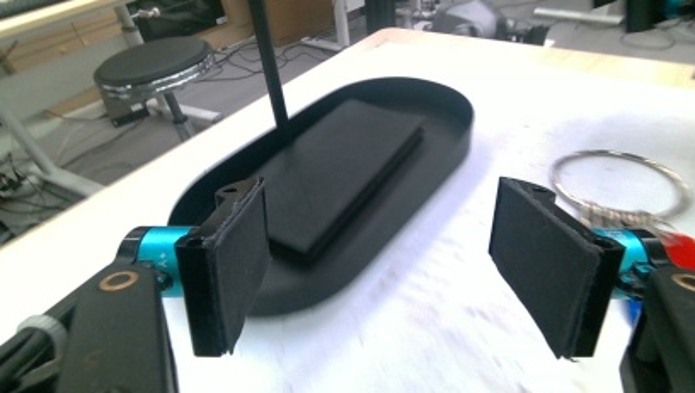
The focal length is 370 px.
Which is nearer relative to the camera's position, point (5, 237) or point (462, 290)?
point (462, 290)

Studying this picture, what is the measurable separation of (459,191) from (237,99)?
5.938 feet

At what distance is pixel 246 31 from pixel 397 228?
269.7 cm

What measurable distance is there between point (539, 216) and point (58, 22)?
1.414 m

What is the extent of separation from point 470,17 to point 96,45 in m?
1.654

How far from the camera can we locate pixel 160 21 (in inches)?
86.14

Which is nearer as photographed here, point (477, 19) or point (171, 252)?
point (171, 252)

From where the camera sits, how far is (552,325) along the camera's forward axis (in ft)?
0.263

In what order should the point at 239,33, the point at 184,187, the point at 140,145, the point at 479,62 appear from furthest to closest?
the point at 239,33
the point at 140,145
the point at 479,62
the point at 184,187

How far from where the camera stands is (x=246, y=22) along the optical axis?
255.0 cm

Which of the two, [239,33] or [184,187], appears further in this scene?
[239,33]

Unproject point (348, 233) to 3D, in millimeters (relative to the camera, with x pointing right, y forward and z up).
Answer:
(1, 273, -28)

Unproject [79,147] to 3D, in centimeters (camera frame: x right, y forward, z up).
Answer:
(-127.3, 174.3, 23.4)

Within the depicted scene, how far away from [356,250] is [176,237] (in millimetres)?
159

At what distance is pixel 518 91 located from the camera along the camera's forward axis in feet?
1.338

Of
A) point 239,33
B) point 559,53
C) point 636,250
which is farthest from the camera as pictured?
point 239,33

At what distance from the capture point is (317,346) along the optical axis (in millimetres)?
213

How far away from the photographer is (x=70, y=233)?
315 mm

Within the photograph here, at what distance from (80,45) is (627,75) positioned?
2006 mm

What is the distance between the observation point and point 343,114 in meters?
0.367

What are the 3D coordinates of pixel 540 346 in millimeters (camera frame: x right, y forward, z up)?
(105, 198, -81)

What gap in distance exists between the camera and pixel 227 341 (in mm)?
76

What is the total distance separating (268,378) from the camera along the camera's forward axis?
0.663 feet
